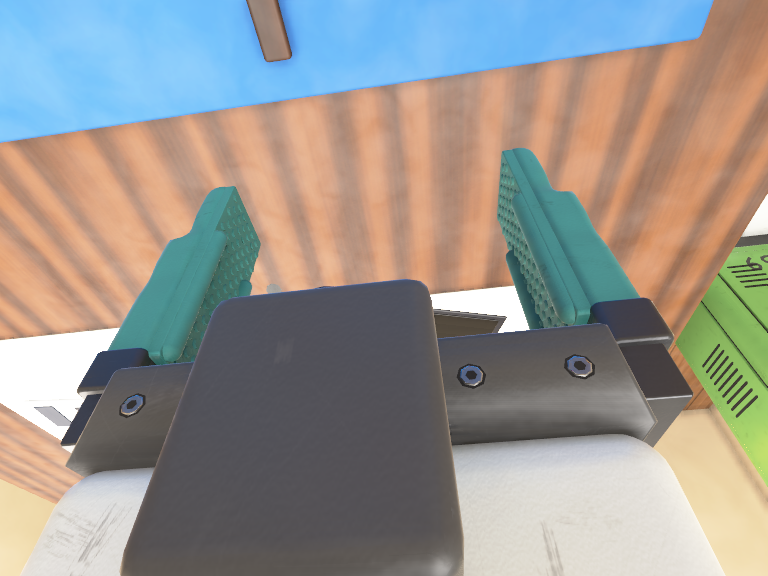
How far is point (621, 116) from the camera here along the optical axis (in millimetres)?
338

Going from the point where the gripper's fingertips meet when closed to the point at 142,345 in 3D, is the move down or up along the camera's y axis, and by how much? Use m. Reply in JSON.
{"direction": "down", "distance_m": 0.047}

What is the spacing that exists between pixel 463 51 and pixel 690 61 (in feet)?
0.57

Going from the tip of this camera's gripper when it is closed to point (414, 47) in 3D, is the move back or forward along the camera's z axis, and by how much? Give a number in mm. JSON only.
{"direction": "forward", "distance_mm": 137}

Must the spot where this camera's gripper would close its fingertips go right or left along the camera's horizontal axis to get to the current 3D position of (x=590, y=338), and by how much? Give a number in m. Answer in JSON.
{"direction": "right", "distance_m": 0.041}

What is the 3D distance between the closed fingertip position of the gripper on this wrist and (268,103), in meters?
0.22

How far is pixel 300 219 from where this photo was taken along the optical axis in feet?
1.33

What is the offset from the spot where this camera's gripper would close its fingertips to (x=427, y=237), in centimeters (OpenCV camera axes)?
(5.0, -1.9, 27.0)

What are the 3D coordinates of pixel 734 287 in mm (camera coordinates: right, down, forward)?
(543, -1, 633)

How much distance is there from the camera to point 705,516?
188.7cm

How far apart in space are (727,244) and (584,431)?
20.19 inches

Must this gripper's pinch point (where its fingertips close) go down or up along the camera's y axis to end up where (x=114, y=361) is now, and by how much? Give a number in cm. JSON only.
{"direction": "down", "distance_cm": 5.0}

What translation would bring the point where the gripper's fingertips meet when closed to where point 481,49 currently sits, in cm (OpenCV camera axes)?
(7.5, -13.8, 13.8)

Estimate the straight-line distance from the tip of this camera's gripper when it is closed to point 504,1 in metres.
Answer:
0.21

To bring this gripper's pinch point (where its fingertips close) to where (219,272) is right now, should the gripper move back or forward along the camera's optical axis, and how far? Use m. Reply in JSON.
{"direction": "back", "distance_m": 0.025}

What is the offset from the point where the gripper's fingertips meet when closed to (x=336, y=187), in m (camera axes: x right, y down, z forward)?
(-0.039, -0.060, 0.225)

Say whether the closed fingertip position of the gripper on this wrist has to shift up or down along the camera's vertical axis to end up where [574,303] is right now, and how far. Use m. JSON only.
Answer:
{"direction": "down", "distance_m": 0.036}

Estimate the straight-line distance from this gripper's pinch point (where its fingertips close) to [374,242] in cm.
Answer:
27.3

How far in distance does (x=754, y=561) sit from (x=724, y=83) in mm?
2359

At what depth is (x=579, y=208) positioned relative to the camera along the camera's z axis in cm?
11.2
